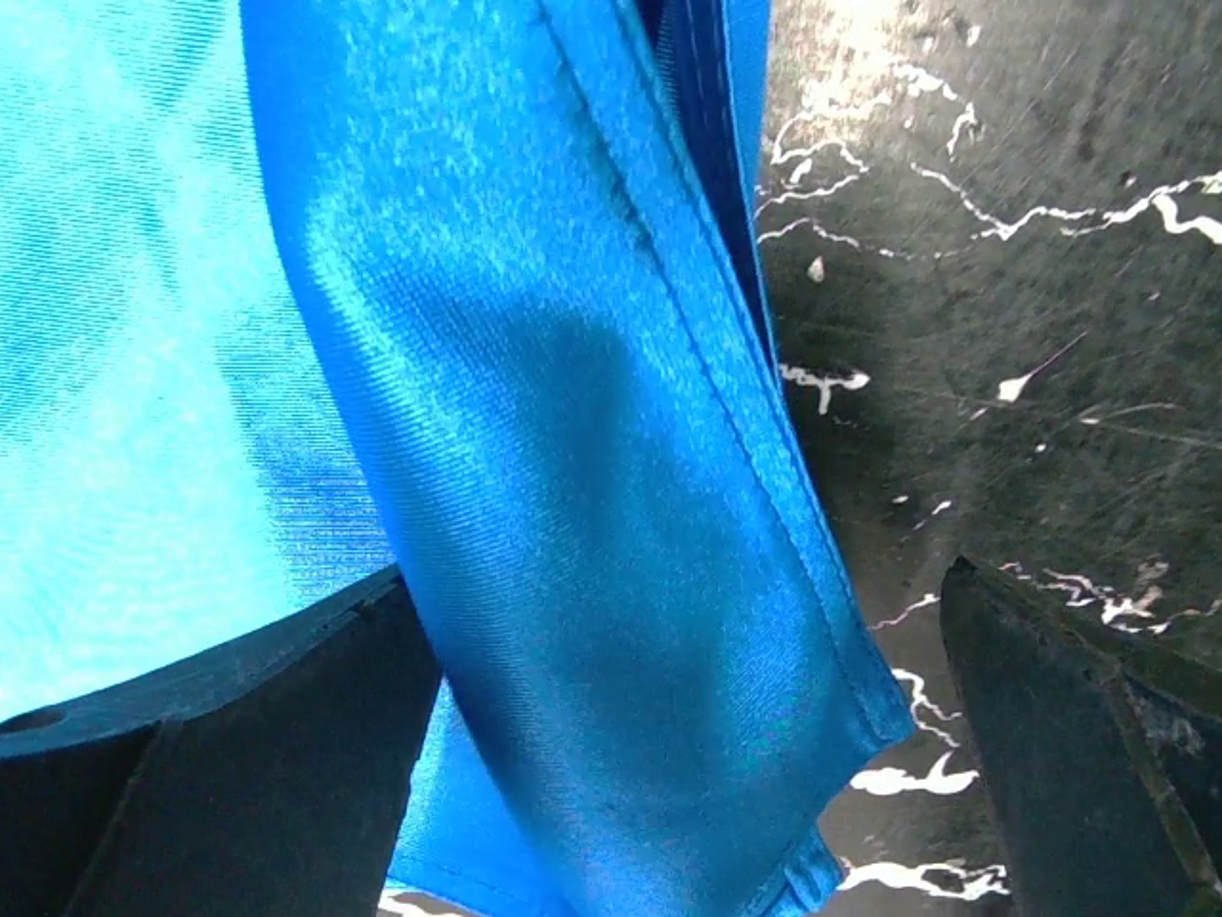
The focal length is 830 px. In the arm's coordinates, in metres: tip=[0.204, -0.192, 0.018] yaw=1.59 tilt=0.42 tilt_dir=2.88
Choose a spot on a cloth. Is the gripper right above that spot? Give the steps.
Cloth: pixel (201, 453)
Where the gripper would land: (689, 545)
Error right in the picture ~ -0.082 m
Error up in the picture ~ 0.023 m
Picture right, in the arm's axes = (cos(yaw), sin(yaw)) = (cos(1.59), sin(1.59)) = (-0.019, 1.000)
Picture up, in the arm's axes = (-sin(yaw), cos(yaw)) = (-1.000, -0.019)
Move = error right * picture right + error up * picture up = -0.082 * (-0.019, 1.000) + 0.023 * (-1.000, -0.019) = (-0.021, -0.082) m
Target = tip + move = (0.204, -0.192) + (-0.021, -0.082) = (0.183, -0.274) m
Distance to move = sqrt((-0.021)**2 + (-0.082)**2) = 0.085 m
Lined up (within 0.02 m)? 0.085 >= 0.02, so no
